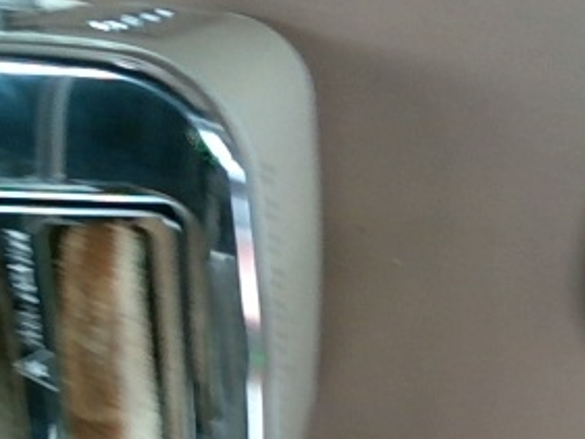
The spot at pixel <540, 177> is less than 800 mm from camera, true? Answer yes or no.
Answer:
Yes
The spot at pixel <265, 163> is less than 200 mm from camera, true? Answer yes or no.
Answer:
No
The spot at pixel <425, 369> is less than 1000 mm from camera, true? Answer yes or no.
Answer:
Yes
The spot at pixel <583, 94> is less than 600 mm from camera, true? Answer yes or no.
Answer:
Yes
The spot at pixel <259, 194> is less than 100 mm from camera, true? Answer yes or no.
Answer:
No
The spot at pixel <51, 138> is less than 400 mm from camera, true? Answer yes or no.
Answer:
Yes
